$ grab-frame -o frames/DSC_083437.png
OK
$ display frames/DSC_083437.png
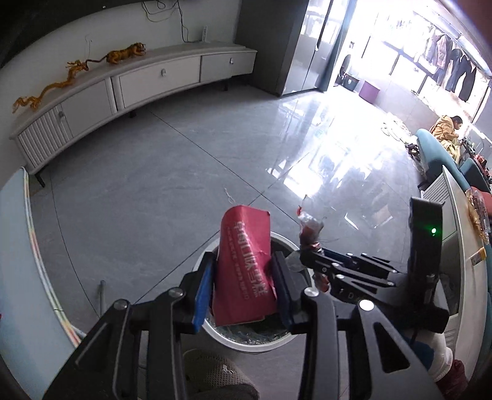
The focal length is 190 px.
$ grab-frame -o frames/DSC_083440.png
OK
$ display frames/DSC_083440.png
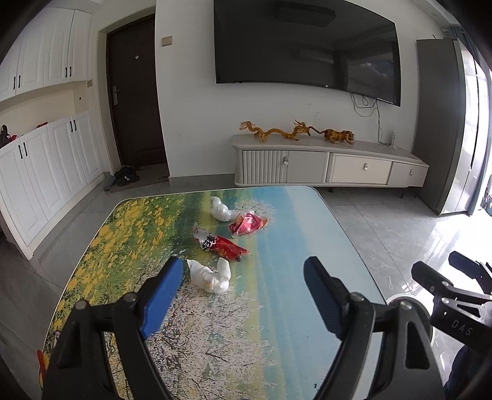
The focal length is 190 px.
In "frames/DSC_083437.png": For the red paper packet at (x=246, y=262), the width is 31 mm.
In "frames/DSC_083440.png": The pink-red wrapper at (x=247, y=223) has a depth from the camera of 351 mm.
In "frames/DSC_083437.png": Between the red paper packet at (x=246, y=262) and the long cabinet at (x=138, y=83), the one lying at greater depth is the long cabinet.
